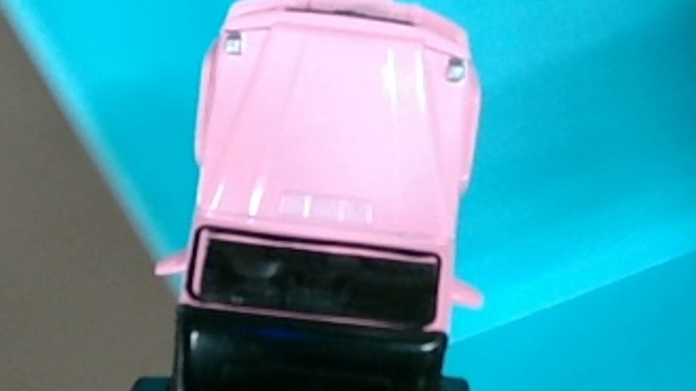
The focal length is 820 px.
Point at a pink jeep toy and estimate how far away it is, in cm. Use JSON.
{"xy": [341, 100], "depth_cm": 13.6}
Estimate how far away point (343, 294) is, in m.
0.134
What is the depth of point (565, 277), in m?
0.342
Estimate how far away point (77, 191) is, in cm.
32.0
